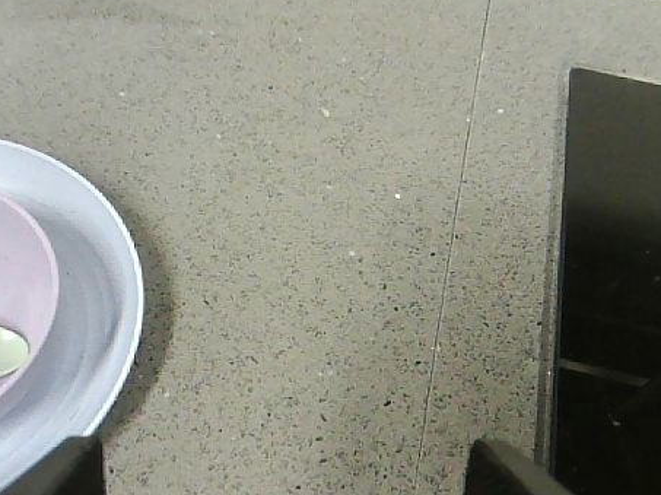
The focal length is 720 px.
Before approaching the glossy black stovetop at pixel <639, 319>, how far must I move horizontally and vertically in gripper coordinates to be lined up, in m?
Right 0.192 meters and down 0.077 meters.
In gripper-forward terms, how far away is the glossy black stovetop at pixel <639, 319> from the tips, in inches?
10.4 inches.
